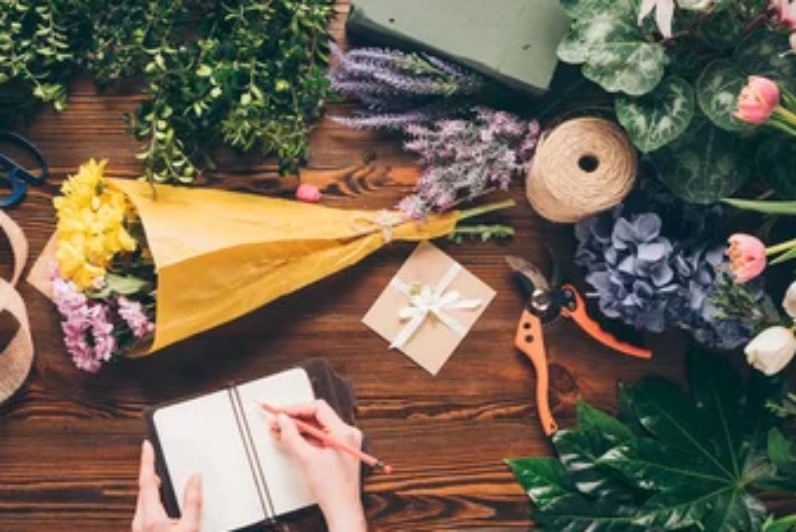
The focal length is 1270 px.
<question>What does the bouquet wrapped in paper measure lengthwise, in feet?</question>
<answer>1.7</answer>
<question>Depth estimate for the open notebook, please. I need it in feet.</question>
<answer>4.8</answer>
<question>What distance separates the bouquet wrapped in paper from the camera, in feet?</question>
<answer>4.5</answer>
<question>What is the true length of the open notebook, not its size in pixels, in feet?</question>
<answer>0.8</answer>
